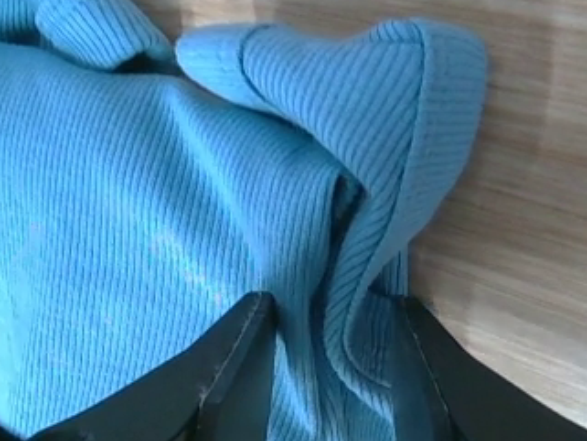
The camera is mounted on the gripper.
Input: Estimate how far from the lens point (262, 110) is. (in inches) Return JSON.
Output: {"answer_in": 5.5}
Input: Find out if point (540, 198) is farther than 2 inches from the camera
Return JSON.
Output: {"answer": true}
Input: Is the separation between point (123, 96) and the camera under 12 inches? Return JSON.
Output: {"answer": true}
Input: Which one is less deep in the scene, point (414, 194) or point (273, 396)? Return JSON.
Output: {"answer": "point (414, 194)"}
Input: Compute the depth of point (405, 134) in camera coordinates. (in inches) Return JSON.
Output: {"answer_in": 4.5}
